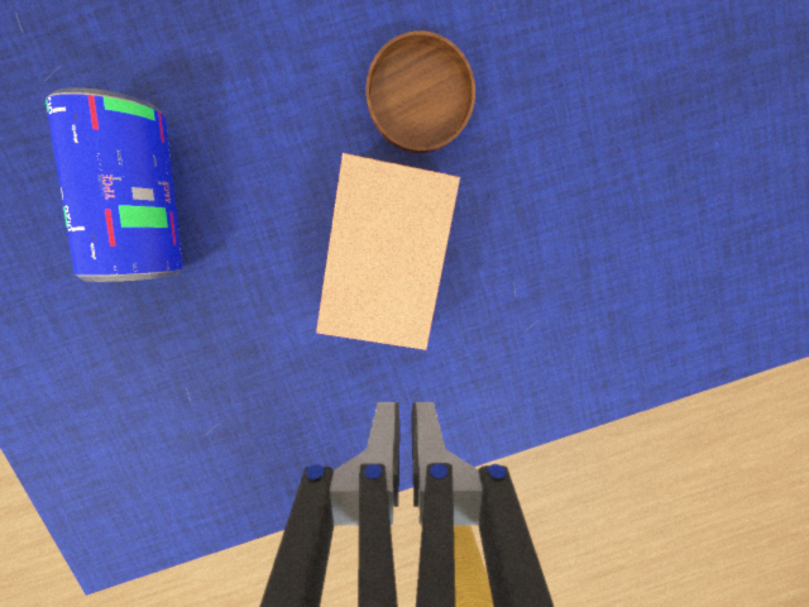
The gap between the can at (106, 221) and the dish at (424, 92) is 15 centimeters.
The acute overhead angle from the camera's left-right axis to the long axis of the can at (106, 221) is 89 deg.
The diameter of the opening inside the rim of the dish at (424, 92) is 8 centimeters.
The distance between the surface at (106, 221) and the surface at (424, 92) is 25 centimeters.
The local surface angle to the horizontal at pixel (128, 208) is 36 deg.
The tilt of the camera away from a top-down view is 11 deg.
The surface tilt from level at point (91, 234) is 4 deg.
